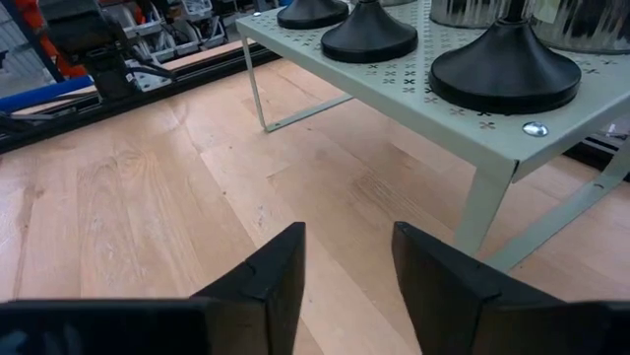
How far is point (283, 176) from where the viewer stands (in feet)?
1.126

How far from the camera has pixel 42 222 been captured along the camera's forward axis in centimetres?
33.1

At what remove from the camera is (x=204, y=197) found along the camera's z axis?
0.331m

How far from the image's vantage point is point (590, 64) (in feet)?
0.553

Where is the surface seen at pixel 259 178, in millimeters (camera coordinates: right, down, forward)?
(-63, -2, 345)

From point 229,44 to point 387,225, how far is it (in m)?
0.601

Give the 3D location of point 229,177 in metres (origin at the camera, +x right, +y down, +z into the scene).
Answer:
(-0.097, -0.003, 0.352)

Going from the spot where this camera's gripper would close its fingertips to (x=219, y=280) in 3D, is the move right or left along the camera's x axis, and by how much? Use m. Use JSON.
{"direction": "left", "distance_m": 0.031}

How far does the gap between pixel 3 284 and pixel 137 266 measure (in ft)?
0.390

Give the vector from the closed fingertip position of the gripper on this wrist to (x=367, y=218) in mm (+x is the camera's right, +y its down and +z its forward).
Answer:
(34, 15, 176)

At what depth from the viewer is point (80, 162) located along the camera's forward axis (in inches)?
16.29

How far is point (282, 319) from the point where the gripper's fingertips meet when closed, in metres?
0.044

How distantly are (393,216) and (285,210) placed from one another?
9.9 cm

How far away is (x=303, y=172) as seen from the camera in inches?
13.58

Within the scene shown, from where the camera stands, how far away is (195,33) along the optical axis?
1.963 meters

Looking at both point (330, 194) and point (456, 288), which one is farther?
point (330, 194)

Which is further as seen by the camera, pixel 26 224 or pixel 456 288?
pixel 26 224

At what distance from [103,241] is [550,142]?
35.2 centimetres

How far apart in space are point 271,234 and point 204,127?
232 millimetres

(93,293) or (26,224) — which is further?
(26,224)

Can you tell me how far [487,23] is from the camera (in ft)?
0.748

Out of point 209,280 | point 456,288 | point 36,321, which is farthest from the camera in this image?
point 209,280

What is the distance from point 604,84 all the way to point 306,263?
21.3cm

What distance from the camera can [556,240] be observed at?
0.246 meters

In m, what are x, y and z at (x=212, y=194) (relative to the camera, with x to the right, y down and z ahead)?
(-0.111, 0.015, 0.334)

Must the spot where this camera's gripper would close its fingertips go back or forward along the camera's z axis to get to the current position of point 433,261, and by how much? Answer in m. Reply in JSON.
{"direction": "back", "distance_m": 0.034}

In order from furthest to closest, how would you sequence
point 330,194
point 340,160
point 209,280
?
1. point 340,160
2. point 330,194
3. point 209,280
